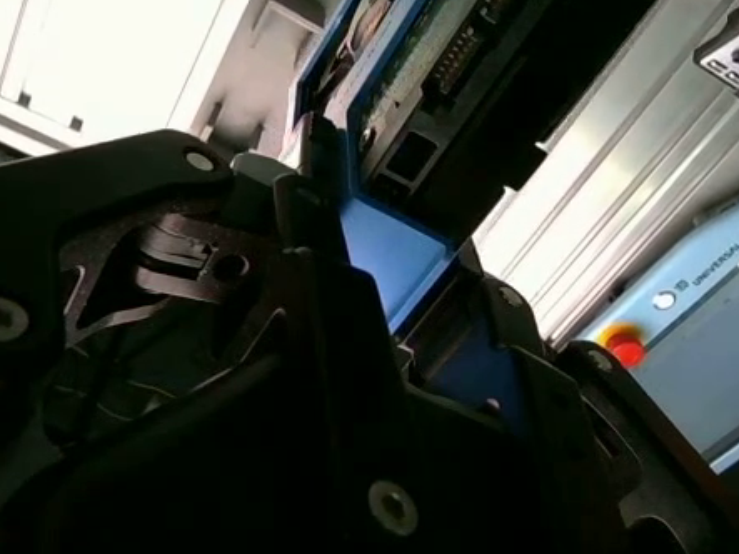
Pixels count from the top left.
- Compared with the spot at pixel (366, 147), is the spot at pixel (186, 277) closer to the camera?
- yes
- Compared with the spot at pixel (209, 87), is the spot at pixel (175, 337) closer to the camera?
- no
- Compared with the spot at pixel (75, 79), is the spot at pixel (30, 389) closer to the camera?
- yes
- How far would I have to move to get from the spot at pixel (346, 149) to the spot at pixel (209, 87) in a straight line? (in meters) Use a full sentence.
- The distance separating the spot at pixel (346, 149) and the spot at pixel (209, 87) is roughly 0.346 metres.
- Is distance camera to the spot at pixel (346, 149) smaller than 0.088 metres?
- no
